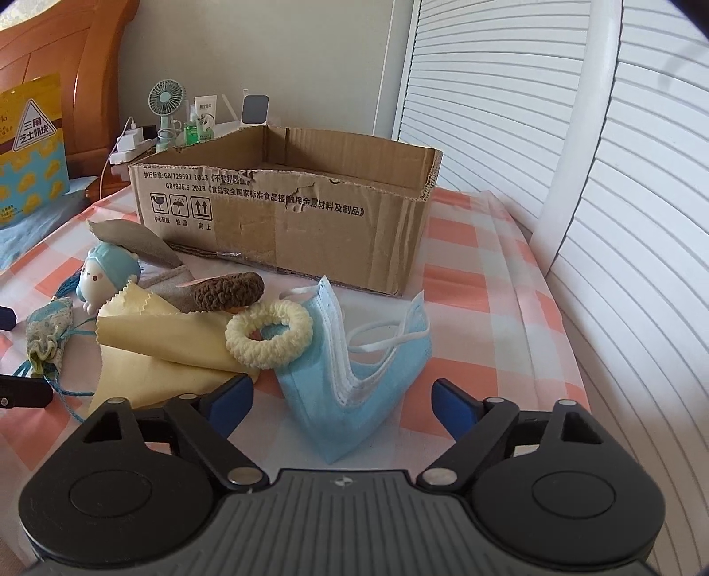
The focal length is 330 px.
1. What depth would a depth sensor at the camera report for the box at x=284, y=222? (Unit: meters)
0.223 m
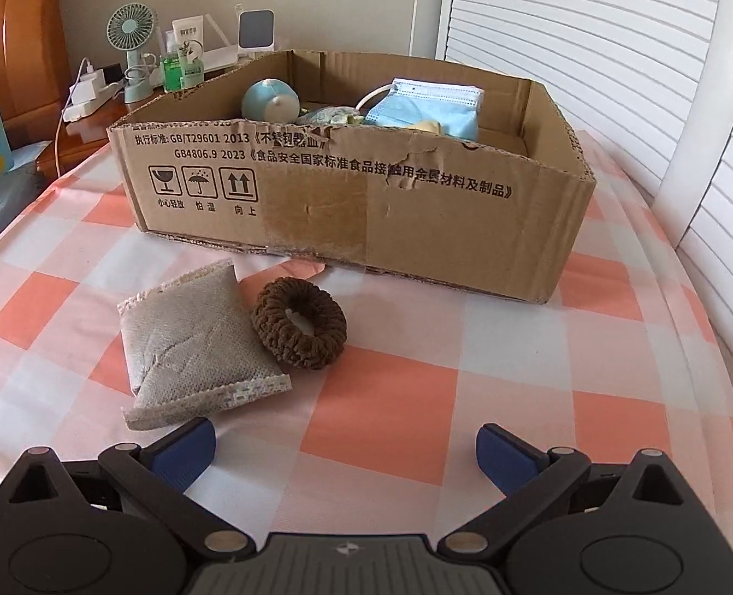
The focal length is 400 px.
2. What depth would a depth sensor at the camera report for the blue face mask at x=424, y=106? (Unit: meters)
0.281 m
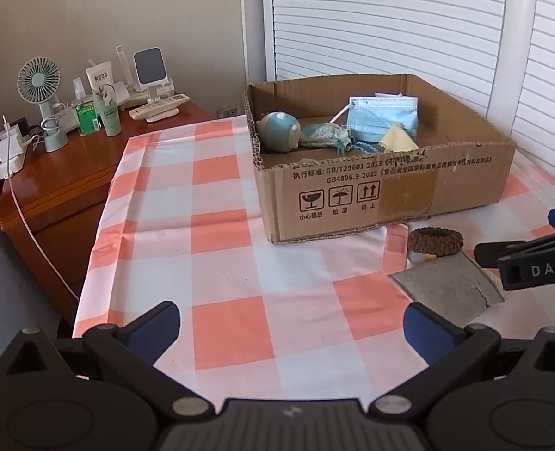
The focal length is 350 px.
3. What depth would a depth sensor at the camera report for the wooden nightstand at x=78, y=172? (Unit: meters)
0.550 m
